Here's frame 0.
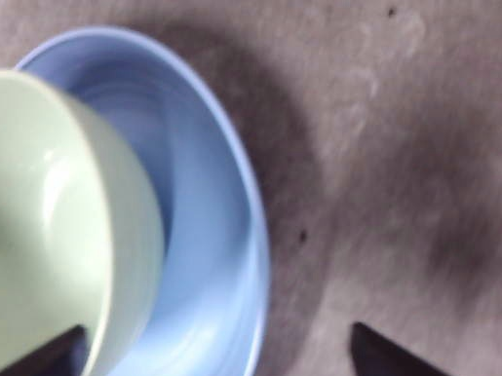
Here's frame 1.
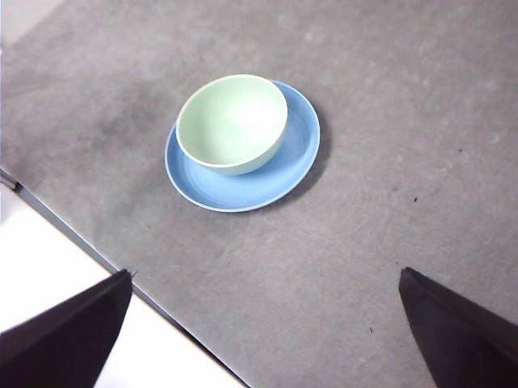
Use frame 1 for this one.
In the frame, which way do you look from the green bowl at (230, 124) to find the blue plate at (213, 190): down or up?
down
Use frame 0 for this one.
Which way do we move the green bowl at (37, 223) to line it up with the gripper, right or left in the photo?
right
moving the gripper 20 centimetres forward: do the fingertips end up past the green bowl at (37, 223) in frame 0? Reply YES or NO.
YES
